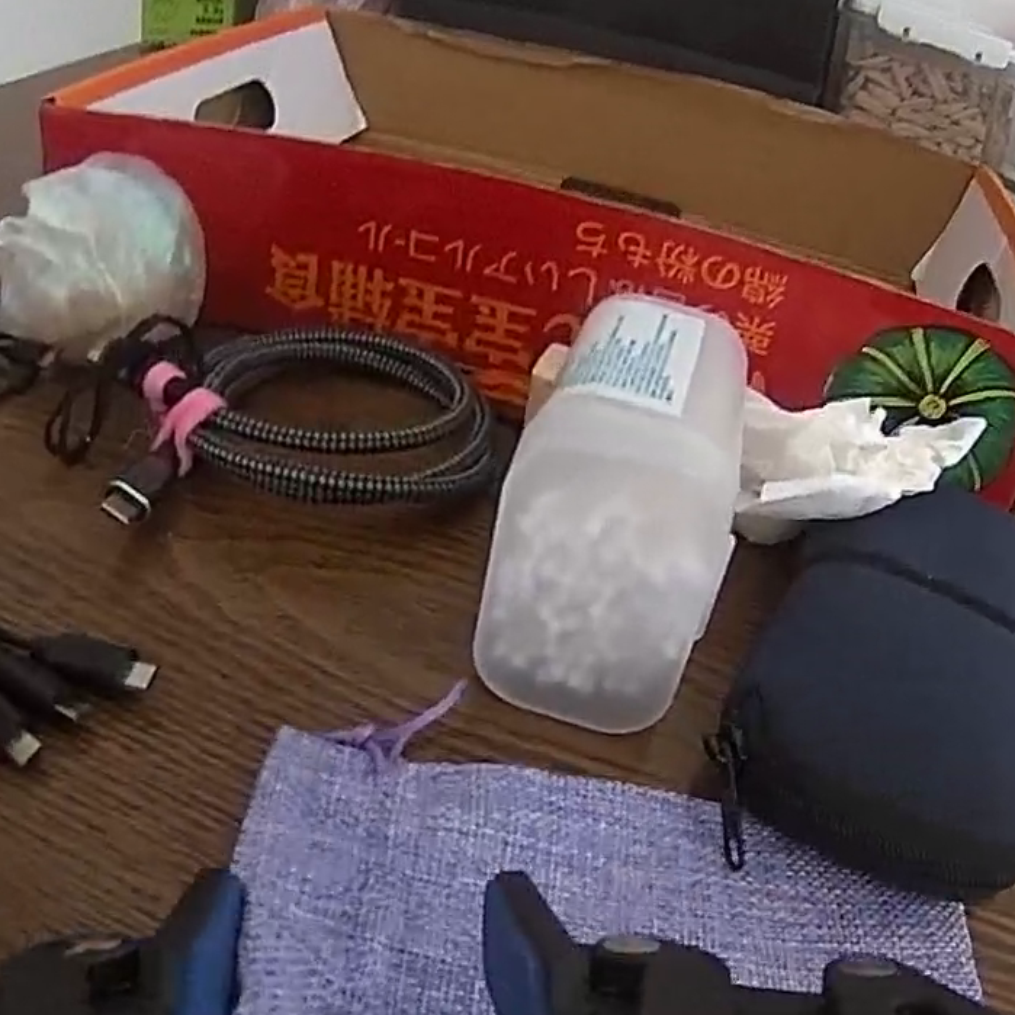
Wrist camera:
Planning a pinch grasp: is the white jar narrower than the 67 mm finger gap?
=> Yes
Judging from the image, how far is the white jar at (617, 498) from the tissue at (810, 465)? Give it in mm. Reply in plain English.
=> A straight line from the white jar at (617, 498) to the tissue at (810, 465) would be 73 mm long.
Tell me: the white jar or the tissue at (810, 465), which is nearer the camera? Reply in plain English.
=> Of the white jar and the tissue at (810, 465), the camera is closer to the white jar.
